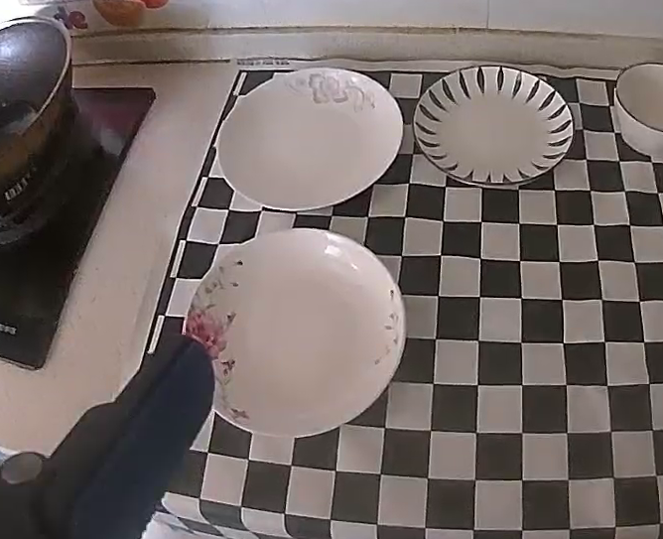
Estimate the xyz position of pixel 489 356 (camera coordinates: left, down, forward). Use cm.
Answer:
(-12.3, 7.1, 46.9)

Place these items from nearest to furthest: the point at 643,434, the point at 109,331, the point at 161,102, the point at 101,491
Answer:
the point at 101,491 < the point at 643,434 < the point at 109,331 < the point at 161,102

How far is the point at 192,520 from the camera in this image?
458mm

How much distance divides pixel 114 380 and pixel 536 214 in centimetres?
41.0

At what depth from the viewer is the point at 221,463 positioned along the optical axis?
0.456m

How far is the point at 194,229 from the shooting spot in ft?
1.895

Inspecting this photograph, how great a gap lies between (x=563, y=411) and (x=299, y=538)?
225 mm

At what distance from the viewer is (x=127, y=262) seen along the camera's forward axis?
57.7 centimetres

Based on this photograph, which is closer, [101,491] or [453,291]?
[101,491]

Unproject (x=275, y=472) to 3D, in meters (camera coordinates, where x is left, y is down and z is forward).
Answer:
(0.048, 0.156, 0.448)

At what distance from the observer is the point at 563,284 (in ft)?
1.603

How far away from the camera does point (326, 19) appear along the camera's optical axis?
646 mm

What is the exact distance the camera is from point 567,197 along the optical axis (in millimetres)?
530

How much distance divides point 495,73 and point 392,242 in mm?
228

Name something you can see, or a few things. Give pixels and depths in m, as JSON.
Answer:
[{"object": "plain white plate", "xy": [310, 139], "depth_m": 0.614}, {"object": "flower-edged plate", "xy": [298, 331], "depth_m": 0.501}, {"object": "black-striped plate", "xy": [493, 124], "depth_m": 0.586}, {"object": "checkered counter", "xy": [556, 380], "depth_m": 0.449}]

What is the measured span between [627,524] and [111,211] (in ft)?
1.812

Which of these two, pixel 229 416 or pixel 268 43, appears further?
pixel 268 43

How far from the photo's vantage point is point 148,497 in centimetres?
8.7
